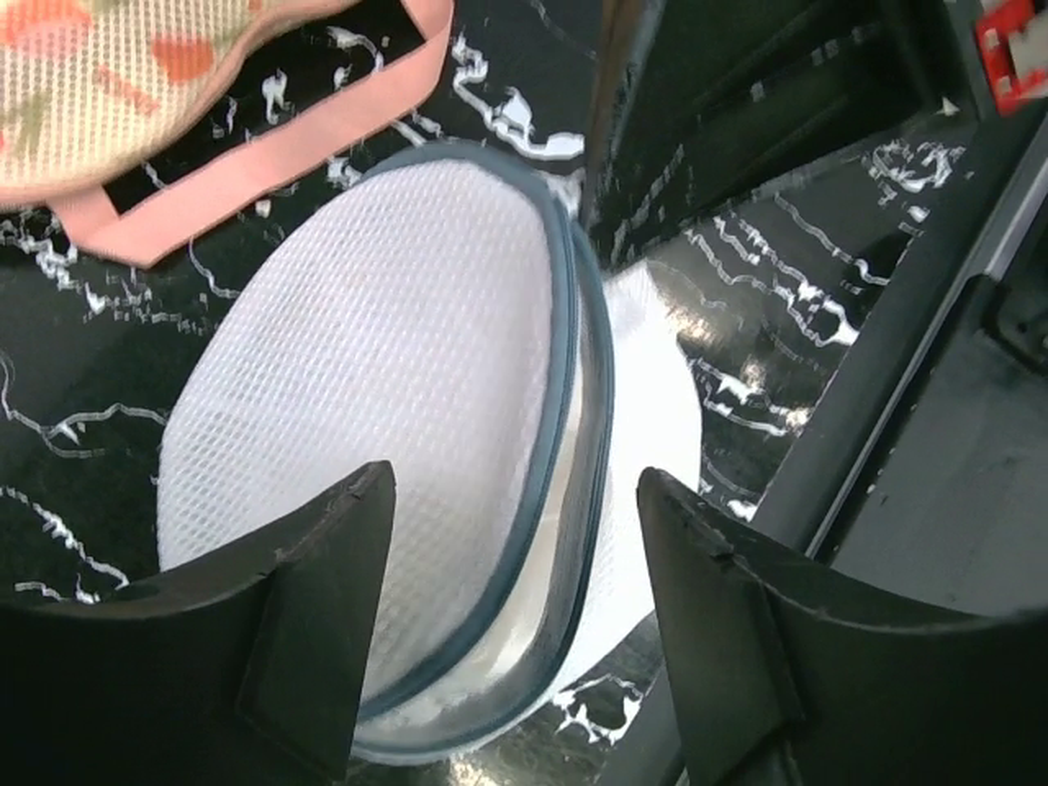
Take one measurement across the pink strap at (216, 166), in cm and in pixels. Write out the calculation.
Actual size: about 18.0 cm
Opposite edges: (79, 245), (449, 34)
Apparent size = sqrt((449 - 79)^2 + (245 - 34)^2) = 426 px
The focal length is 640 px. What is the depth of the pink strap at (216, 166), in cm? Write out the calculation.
Distance = focal length * actual size / apparent size = 640 * 18.0 / 426 = 27.0 cm
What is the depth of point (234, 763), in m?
0.070
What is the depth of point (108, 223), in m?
0.255
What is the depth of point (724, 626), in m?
0.087
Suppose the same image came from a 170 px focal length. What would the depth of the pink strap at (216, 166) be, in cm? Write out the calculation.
Distance = focal length * actual size / apparent size = 170 * 18.0 / 426 = 7.2 cm
